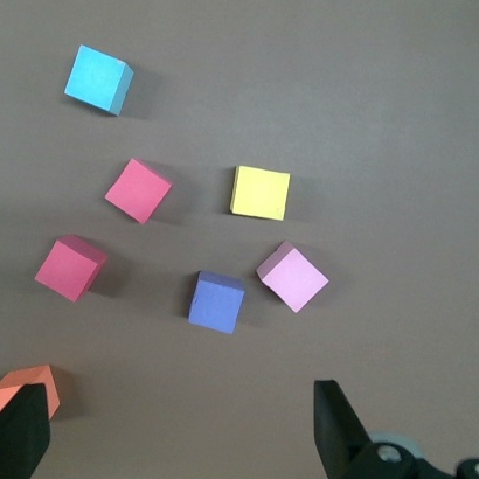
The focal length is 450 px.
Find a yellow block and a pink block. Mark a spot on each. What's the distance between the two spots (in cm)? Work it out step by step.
Yellow block: at (259, 192), depth ~ 55.2 cm
Pink block: at (140, 188), depth ~ 55.3 cm
Offset in the image plane ~ 14.5 cm
Depth offset = 55.3 - 55.2 = 0.1 cm
Distance = sqrt(offset in the image plane**2 + depth offset**2) = sqrt(14.5**2 + 0.1**2) = 14.5 cm
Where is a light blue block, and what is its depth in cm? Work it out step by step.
Location: (101, 77)
Opposite edges: (89, 105), (109, 56)
Size in pixels = sqrt((109 - 89)**2 + (105 - 56)**2) = 53 px
Real size ~ 6.2 cm
Distance = focal length * real size / size in pixels = 450 * 6.2 / 53 = 52.6 cm
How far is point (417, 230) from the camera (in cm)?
61.9
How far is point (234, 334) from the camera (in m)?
0.637
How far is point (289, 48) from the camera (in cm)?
59.0
